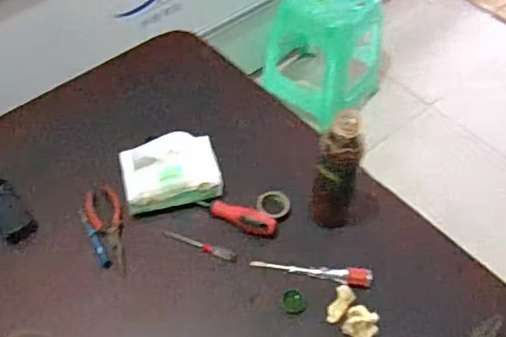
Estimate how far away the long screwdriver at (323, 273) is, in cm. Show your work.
Edges: (249, 265), (373, 278)
Physical size across the view ≈ 17.4 cm
Size in the image = √((373 - 249)² + (278 - 265)²) = 125 px
Focal length ≈ 550 px
Distance from the camera = focal length × physical size / size in the image = 550 × 17.4 / 125 = 76.6 cm
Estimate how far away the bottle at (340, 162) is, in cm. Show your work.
Edges: (347, 110), (329, 228)
Physical size across the view ≈ 16.7 cm
Size in the image = √((347 - 329)² + (228 - 110)²) = 119 px
Distance from the camera = focal length × physical size / size in the image = 550 × 16.7 / 119 = 77.2 cm
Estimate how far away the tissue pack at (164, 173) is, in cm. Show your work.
Edges: (121, 179), (217, 161)
Physical size across the view ≈ 14.8 cm
Size in the image = √((217 - 121)² + (179 - 161)²) = 98 px
Distance from the camera = focal length × physical size / size in the image = 550 × 14.8 / 98 = 83.1 cm
